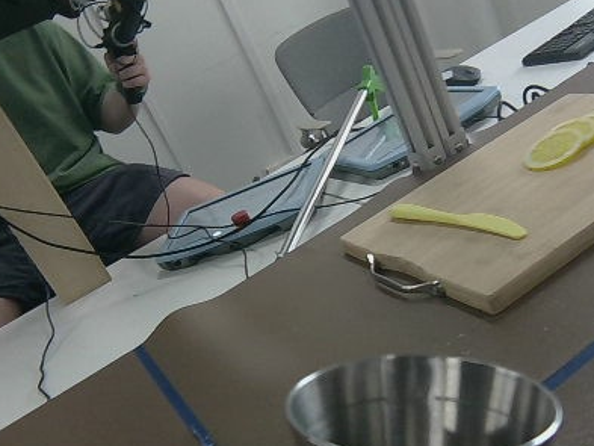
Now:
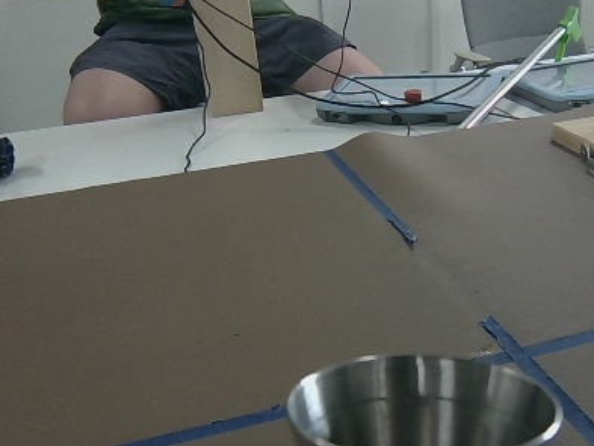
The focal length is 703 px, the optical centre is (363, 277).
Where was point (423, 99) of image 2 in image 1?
[252, 216]
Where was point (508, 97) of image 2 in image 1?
[336, 178]
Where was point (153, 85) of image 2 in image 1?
[1, 291]
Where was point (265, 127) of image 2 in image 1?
[114, 300]
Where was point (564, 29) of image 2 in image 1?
[365, 90]
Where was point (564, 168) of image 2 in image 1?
[356, 289]
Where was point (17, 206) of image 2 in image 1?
out of view
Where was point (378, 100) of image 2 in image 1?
[210, 234]
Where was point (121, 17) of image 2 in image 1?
out of view
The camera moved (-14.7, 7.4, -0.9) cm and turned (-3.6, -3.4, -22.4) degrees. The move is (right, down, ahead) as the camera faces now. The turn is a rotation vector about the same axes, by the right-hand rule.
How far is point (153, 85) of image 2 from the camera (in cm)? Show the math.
In image 1: (1, 291)
Lens distortion: small
With the camera's turn undone = (1, 291) rotated by (3.6, 3.4, 22.4) degrees = (79, 120)
Disparity in x = 79 - 153 = -74 px
Pixels from centre = 79 - 363 = -284 px
Depth = (focal length · move right - pixels from centre · move ahead) / disparity = (703 · (-14.7) - (-284) · (-0.9)) / (-74) = (-10334.1 - 255.6) / (-74) = -10589.7 / (-74) = 143.1 cm
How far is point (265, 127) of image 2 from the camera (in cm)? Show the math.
In image 1: (114, 300)
Lens distortion: small
With the camera's turn undone = (114, 300) rotated by (3.6, 3.4, 22.4) degrees = (176, 170)
Disparity in x = 176 - 265 = -89 px
Pixels from centre = 176 - 363 = -187 px
Depth = (focal length · move right - pixels from centre · move ahead) / disparity = (703 · (-14.7) - (-187) · (-0.9)) / (-89) = (-10334.1 - 168.3) / (-89) = -10502.4 / (-89) = 118.0 cm
